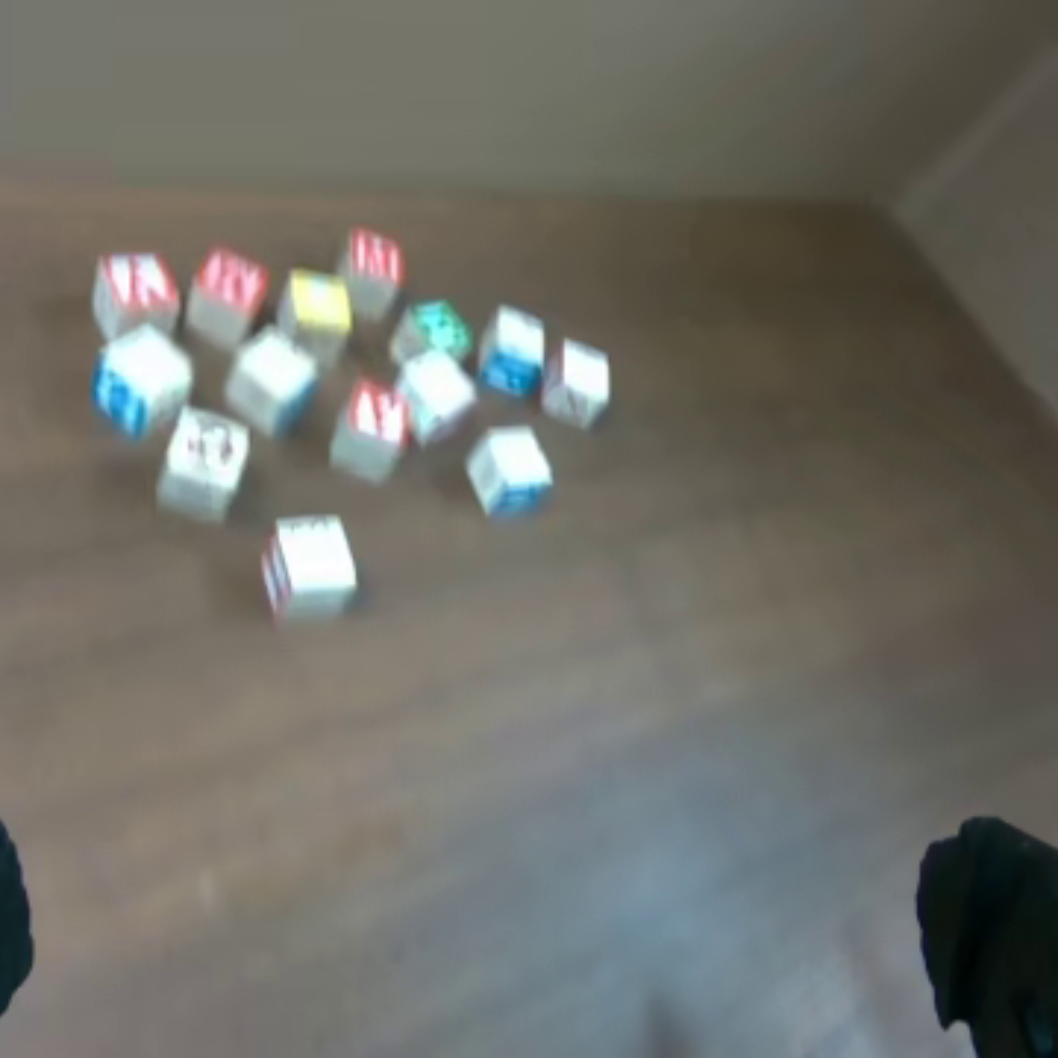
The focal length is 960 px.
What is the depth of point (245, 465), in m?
0.456
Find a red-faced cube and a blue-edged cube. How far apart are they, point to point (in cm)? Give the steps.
Red-faced cube: at (139, 295), depth: about 44.4 cm
Blue-edged cube: at (145, 368), depth: about 42.2 cm
Offset across the image: about 3.9 cm
Depth offset = 44.4 - 42.2 = 2.2 cm
Straight-line distance = sqrt(offset across the image^2 + depth offset^2) = sqrt(3.9^2 + 2.2^2) = 4.5 cm
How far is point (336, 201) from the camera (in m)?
0.590
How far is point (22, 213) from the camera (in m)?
0.477
